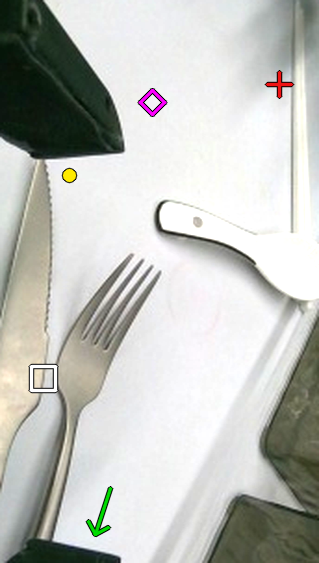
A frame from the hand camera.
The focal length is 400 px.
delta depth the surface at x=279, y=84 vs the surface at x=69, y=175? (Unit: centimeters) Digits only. 13.9
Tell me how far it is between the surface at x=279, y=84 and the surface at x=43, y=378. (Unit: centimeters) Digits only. 27.8
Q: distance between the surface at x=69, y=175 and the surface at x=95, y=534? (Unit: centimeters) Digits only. 14.6
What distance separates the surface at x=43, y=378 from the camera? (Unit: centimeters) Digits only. 14.6
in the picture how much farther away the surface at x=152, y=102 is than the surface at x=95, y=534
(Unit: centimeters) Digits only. 6.6
